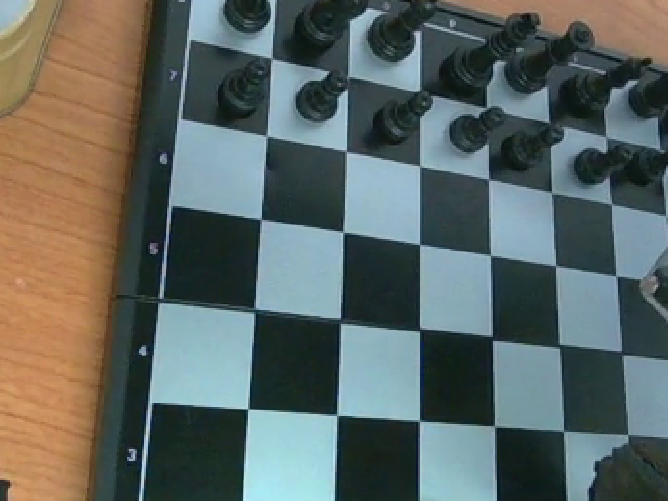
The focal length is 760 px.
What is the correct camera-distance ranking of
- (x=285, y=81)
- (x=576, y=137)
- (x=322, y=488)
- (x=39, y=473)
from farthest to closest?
1. (x=576, y=137)
2. (x=285, y=81)
3. (x=322, y=488)
4. (x=39, y=473)

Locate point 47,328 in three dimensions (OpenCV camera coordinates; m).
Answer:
(-0.093, 0.025, 0.241)

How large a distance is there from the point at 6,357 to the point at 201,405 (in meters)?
0.06

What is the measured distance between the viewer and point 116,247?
0.839 feet

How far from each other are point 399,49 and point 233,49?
2.58 inches

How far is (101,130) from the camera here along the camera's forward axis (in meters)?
0.26

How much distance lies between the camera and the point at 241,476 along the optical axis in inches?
9.49

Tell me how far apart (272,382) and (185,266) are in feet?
0.16

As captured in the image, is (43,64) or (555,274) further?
(555,274)

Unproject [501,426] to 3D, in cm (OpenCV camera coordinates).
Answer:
(6.1, 6.5, 28.4)

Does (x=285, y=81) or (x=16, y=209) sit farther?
(x=285, y=81)

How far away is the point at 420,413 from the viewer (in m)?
0.27

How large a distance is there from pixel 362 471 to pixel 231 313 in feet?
0.23

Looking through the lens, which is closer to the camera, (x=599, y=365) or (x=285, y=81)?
(x=285, y=81)

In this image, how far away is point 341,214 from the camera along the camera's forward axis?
0.28 metres

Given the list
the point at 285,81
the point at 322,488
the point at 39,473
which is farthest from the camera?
the point at 285,81

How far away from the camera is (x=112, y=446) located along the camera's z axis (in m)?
0.23

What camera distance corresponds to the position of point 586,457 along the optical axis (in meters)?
0.30

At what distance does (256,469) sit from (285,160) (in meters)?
0.11

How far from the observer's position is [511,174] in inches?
12.31

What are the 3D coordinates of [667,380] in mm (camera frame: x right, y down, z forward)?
(138, 54, 323)

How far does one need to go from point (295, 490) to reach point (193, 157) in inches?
4.58

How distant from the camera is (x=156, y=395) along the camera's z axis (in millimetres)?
236
